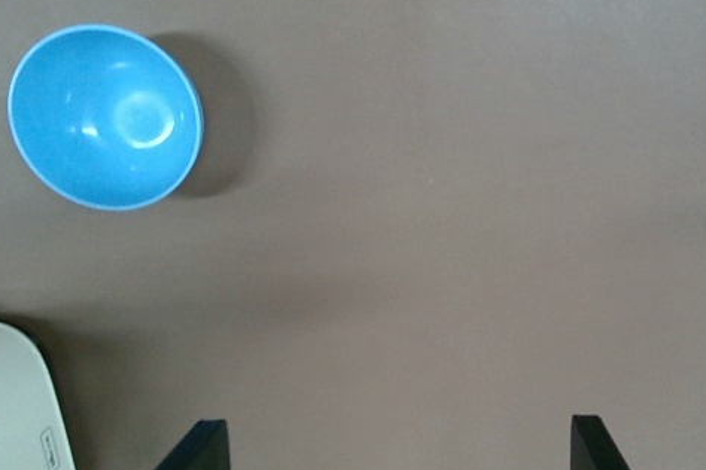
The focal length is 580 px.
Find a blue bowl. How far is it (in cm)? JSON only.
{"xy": [105, 115], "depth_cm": 45.5}
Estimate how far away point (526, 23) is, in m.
0.474
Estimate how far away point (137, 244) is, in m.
0.497
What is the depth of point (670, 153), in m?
0.508
